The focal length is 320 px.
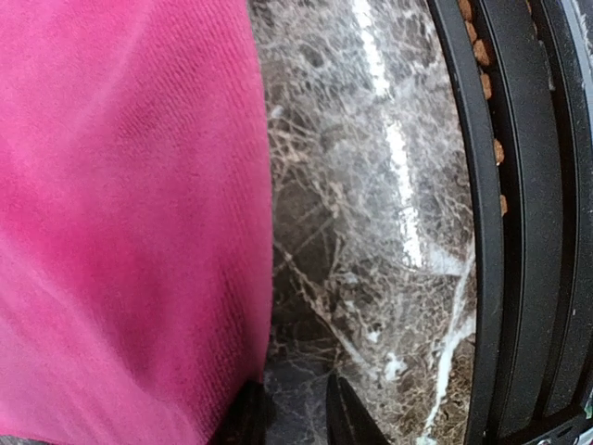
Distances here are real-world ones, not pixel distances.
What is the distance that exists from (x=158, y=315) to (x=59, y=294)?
0.04 meters

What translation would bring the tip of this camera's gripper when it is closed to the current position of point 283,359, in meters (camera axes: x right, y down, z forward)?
(-0.004, -0.009, 0.007)

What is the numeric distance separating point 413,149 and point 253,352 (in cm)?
7.8

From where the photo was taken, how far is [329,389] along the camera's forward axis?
0.326ft

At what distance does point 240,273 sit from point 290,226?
1.9cm

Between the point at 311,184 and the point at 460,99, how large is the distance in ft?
0.17

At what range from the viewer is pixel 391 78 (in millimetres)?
78

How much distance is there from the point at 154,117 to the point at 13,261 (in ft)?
0.27

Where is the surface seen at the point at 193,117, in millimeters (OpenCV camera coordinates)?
(-25, -28, 79)

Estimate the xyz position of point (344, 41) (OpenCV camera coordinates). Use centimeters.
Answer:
(1.5, -5.0, 7.7)

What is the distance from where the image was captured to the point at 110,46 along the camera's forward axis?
74 mm

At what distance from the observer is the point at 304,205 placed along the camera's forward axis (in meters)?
0.09

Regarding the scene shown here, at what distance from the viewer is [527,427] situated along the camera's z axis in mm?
108

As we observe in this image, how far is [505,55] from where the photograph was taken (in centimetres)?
7.3

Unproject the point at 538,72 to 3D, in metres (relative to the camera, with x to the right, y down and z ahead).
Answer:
(0.082, -0.049, 0.073)

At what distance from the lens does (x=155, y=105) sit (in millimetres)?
78

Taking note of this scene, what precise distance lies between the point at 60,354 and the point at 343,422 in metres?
0.12

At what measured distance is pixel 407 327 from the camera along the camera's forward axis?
95 mm

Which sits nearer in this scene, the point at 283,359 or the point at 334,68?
the point at 334,68

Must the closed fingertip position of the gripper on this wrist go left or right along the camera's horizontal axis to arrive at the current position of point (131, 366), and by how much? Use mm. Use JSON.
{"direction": "left", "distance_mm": 58}

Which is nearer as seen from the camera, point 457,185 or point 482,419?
point 457,185

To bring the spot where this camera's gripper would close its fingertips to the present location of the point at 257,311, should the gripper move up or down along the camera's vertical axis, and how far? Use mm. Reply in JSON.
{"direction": "up", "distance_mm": 28}

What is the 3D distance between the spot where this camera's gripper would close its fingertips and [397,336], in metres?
0.04

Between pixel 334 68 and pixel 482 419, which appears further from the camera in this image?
pixel 482 419

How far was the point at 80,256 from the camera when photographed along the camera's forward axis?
87mm
